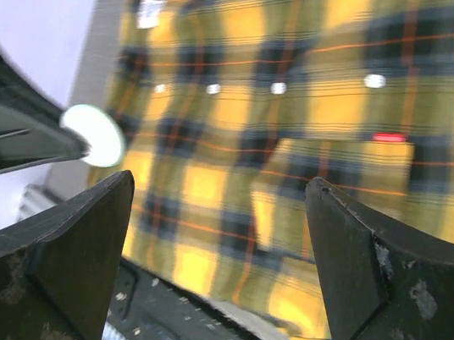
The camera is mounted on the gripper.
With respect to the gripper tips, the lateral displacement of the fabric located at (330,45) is 10.7 centimeters to the right.
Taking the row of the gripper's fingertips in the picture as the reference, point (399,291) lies below it.
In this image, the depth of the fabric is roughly 35.7 centimeters.
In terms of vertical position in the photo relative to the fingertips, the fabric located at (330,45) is further up.
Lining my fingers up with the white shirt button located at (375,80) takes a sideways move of 14.3 centimeters to the right.
